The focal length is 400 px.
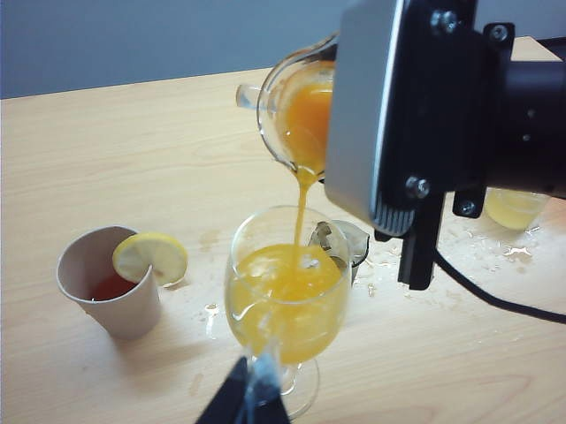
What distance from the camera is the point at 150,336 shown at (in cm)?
38.6

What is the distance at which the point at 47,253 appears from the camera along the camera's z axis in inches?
17.29

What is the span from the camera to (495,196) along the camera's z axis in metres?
0.494

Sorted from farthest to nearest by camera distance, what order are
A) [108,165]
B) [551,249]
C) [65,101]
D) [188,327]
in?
[65,101] > [108,165] > [551,249] > [188,327]

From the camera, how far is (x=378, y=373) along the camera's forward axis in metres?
0.374

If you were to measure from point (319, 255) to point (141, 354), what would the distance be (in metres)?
0.225

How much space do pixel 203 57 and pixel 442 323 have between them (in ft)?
5.419

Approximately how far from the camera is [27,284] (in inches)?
16.30

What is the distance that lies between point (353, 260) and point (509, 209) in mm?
230

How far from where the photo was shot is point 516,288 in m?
0.440

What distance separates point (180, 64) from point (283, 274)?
5.681 ft

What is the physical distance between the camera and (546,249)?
18.72 inches

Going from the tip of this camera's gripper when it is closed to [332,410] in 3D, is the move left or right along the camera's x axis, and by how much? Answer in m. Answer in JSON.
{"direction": "right", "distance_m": 0.046}

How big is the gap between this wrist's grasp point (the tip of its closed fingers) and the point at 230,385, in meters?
0.011

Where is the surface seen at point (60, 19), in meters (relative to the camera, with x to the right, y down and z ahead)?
(-0.852, -0.717, 1.489)

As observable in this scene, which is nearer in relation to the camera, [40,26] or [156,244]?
[156,244]

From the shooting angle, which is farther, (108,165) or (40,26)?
(40,26)

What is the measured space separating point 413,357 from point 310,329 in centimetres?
20.1

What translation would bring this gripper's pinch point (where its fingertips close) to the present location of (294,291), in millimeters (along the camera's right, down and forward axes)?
(11, 8, 141)

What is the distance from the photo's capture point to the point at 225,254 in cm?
45.0

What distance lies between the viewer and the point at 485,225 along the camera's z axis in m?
0.495

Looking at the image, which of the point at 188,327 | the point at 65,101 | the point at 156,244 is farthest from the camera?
the point at 65,101

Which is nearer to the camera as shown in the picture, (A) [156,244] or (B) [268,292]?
(B) [268,292]

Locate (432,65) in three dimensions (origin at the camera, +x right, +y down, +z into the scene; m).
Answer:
(0.049, -0.052, 0.141)

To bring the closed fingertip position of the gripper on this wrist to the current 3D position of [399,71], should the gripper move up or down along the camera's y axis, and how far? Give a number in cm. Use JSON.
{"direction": "up", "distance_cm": 8.6}

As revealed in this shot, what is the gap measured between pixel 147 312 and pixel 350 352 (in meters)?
0.192

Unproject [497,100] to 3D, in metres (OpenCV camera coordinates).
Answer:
(0.080, -0.044, 0.156)
